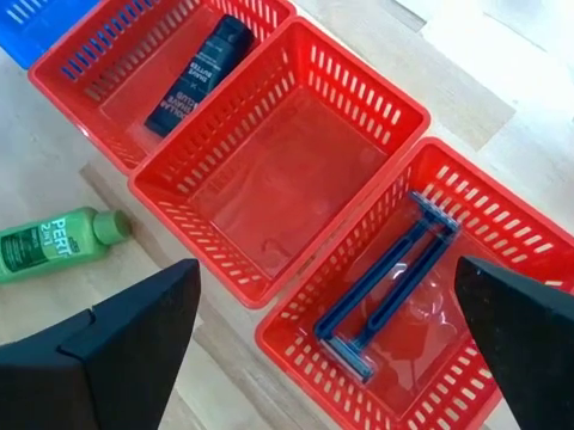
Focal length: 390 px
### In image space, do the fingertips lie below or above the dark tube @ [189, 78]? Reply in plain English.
The fingertips appear below the dark tube @ [189, 78] in the camera image.

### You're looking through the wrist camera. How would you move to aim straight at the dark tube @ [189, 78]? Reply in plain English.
Adjust 9.3 cm left and 4.9 cm up.

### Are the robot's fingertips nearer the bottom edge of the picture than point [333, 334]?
No.

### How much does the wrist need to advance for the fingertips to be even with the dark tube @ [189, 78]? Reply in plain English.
About 21.0 cm, forward only.

